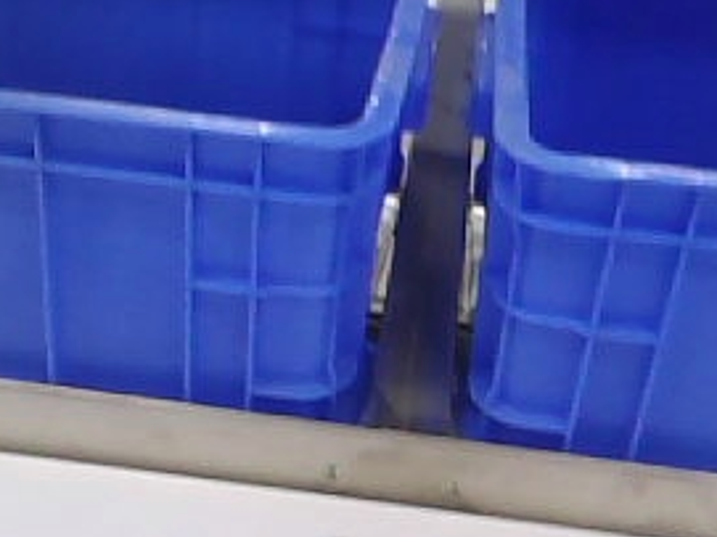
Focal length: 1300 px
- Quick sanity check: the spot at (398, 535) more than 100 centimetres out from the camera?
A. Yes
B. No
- B. No
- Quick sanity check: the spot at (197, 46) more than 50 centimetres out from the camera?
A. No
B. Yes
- B. Yes
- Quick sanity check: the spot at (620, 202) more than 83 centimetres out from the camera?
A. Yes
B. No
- B. No
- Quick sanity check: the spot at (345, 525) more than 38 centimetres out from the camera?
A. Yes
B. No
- A. Yes
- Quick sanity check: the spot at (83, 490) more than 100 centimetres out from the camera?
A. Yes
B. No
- B. No
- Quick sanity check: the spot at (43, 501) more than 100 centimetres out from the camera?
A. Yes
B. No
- B. No
